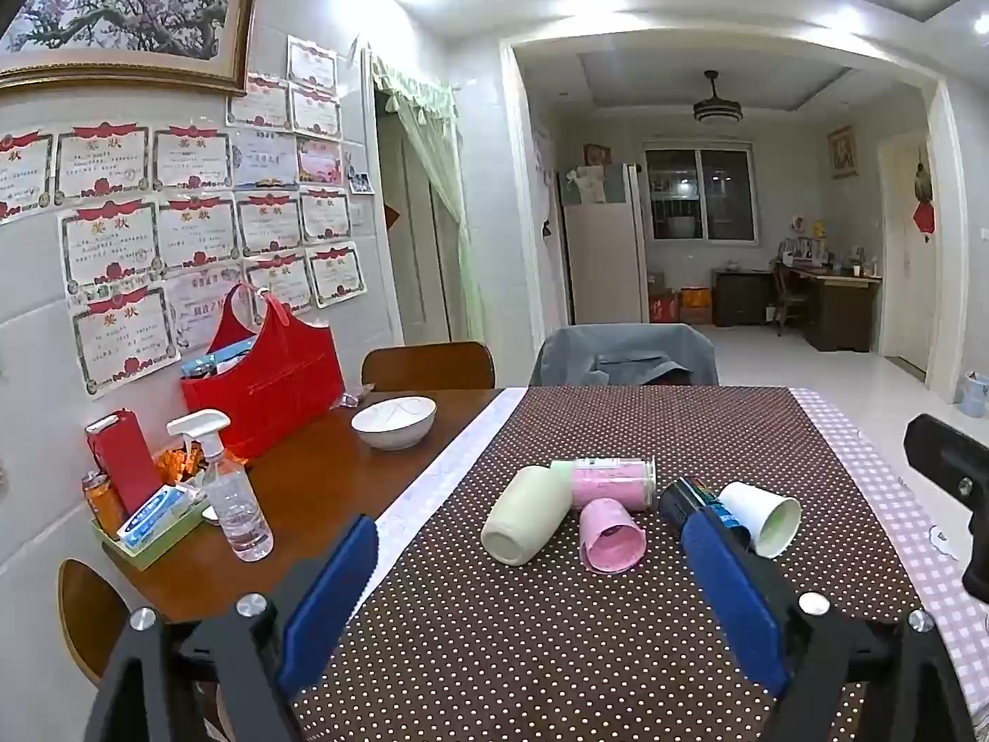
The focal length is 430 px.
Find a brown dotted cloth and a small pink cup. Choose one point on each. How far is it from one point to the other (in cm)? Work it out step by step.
Brown dotted cloth: pixel (561, 665), depth ≈ 31.8 cm
Small pink cup: pixel (611, 536), depth ≈ 43.0 cm
Gap across the image ≈ 10.3 cm
Depth gap = 43.0 - 31.8 = 11.2 cm
Total distance = √(gap across the image² + depth gap²) = √(10.3² + 11.2²) = 15.2 cm
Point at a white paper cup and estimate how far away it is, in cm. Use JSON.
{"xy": [762, 516], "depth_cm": 38.4}
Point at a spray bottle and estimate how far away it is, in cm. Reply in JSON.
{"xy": [231, 490], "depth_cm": 45.4}
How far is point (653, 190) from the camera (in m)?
4.50
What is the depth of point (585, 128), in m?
4.28
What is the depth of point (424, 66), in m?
1.80
